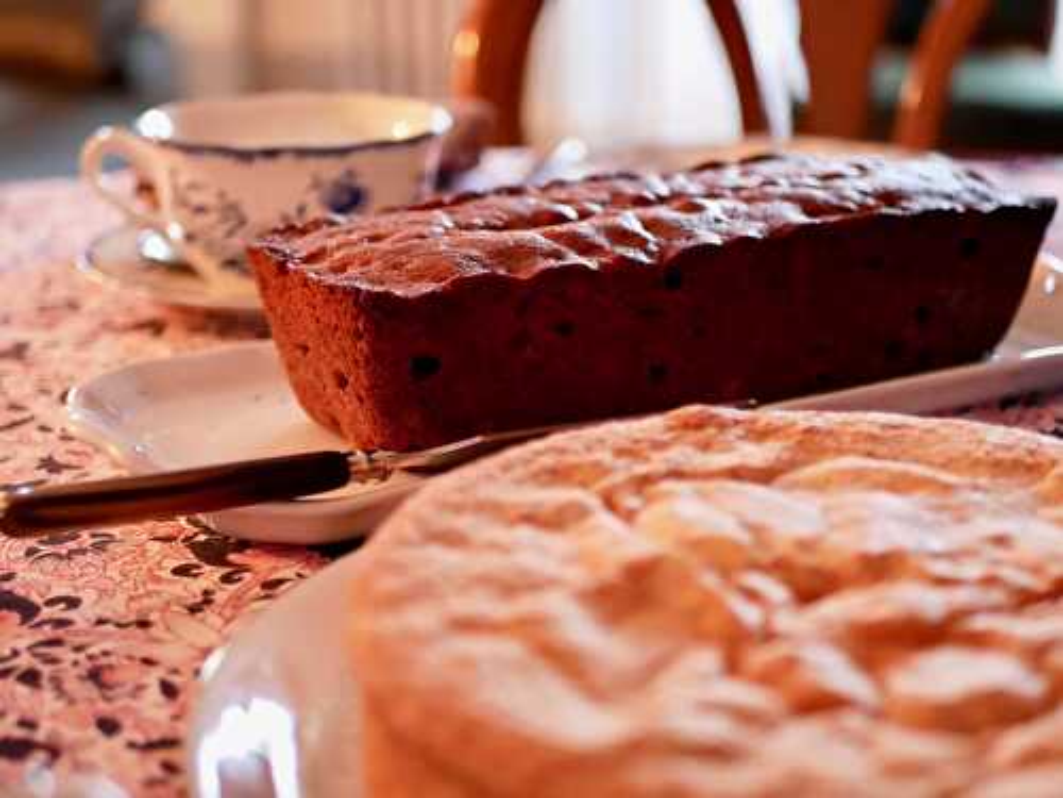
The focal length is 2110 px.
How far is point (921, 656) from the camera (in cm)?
43.8
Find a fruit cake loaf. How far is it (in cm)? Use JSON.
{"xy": [640, 290], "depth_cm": 60.9}
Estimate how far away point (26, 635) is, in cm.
51.2
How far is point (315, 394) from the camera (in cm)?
61.5
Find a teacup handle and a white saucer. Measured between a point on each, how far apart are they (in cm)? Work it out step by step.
Teacup handle: pixel (132, 158), depth ≈ 74.5 cm
White saucer: pixel (160, 273), depth ≈ 74.8 cm
Offset in the image plane ≈ 4.1 cm
Depth offset = 74.8 - 74.5 = 0.3 cm
Total distance = √(offset in the image plane² + depth offset²) = √(4.1² + 0.3²) = 4.1 cm
